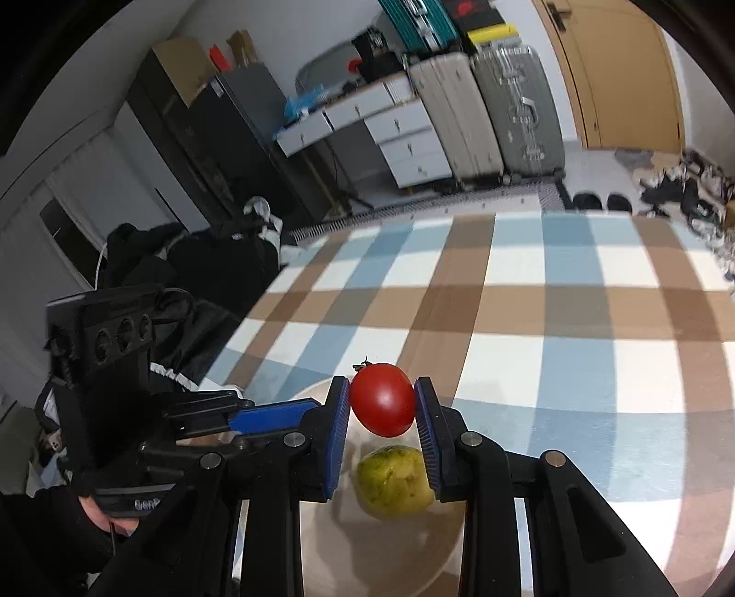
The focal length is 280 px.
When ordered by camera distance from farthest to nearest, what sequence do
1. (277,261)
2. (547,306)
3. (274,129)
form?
1. (274,129)
2. (277,261)
3. (547,306)

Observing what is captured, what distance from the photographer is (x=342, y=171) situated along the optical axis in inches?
84.23

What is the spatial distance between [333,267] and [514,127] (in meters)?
1.415

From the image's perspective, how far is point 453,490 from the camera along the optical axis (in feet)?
0.213

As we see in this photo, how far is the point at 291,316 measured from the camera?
416 millimetres

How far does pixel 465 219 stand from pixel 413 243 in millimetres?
88

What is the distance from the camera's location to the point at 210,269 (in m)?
0.680

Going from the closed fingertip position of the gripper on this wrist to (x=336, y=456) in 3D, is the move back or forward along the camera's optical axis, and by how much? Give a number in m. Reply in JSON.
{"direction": "back", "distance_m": 0.049}

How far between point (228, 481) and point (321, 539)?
0.556 ft

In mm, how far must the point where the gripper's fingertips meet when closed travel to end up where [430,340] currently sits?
151

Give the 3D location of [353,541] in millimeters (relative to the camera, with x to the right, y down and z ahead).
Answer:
(-20, 169, 163)

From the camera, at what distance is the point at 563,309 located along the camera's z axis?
223mm

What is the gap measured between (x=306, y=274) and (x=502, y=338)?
1.195ft

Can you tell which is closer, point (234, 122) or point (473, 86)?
point (473, 86)

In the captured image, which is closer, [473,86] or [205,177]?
[473,86]

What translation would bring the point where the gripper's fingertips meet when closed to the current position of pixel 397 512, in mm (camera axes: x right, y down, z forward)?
(9, 82, 12)

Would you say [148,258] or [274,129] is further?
[274,129]

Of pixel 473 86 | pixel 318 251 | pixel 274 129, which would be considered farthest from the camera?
pixel 274 129

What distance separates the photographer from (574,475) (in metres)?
0.055

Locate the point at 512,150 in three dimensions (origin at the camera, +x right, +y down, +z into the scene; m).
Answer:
(0.745, -0.941, 1.257)

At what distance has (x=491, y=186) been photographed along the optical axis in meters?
1.476

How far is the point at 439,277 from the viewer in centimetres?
33.0

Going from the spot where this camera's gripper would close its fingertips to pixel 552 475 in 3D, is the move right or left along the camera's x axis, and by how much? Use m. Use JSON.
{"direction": "right", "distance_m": 0.046}

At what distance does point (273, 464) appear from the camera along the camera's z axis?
0.214 feet

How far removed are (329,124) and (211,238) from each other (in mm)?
1256

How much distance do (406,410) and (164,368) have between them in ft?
2.449

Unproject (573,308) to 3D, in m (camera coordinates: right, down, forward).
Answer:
(0.180, -0.008, 0.218)
